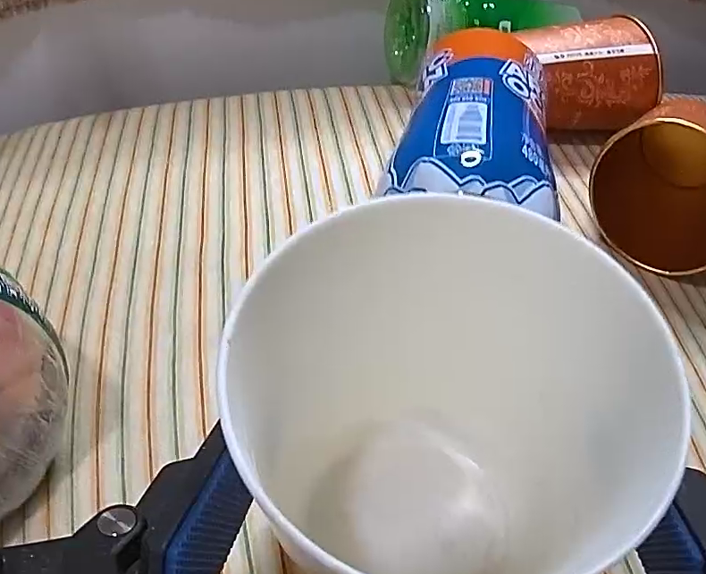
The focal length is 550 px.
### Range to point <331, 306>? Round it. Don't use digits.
eleven centimetres

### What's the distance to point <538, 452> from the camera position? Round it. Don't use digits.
twelve centimetres

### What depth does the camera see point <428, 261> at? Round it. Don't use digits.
eleven centimetres

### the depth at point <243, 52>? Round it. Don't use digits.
thirty-one centimetres

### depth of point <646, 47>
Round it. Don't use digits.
twenty-four centimetres

